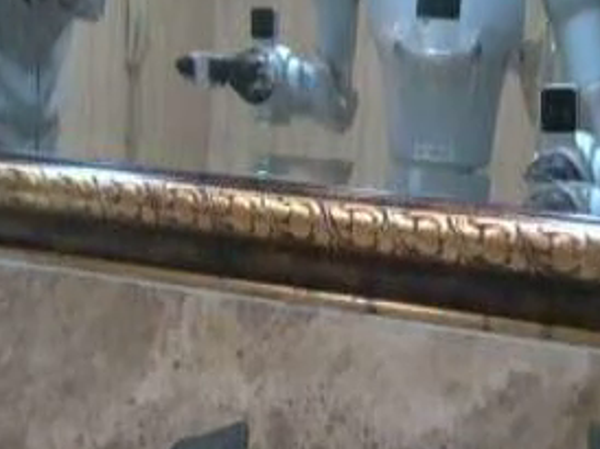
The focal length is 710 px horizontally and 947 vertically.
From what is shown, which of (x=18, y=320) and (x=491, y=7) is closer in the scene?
(x=18, y=320)

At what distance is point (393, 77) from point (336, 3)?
180mm

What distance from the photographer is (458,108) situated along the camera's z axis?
1.22 metres

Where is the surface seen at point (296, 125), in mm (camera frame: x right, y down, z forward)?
(-4, -131, 1267)

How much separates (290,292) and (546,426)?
0.17 meters

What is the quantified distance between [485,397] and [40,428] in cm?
31.8

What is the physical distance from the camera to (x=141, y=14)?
2.66 m

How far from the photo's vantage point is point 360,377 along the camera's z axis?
0.45m

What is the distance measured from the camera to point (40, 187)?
50.1cm

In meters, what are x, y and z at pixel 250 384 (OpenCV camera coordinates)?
(-0.031, 0.079, 0.476)

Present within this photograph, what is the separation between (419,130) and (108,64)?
5.154 feet

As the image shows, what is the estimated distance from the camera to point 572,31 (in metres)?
1.15

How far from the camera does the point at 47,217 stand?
50.9 cm

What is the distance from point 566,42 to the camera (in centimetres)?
115.5

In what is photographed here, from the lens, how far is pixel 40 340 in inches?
20.84

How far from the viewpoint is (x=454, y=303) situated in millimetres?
429

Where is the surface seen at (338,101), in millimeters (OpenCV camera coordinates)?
(76, -178, 1377)

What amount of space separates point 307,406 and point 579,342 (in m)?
0.17

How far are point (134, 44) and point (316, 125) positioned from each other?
4.903 ft
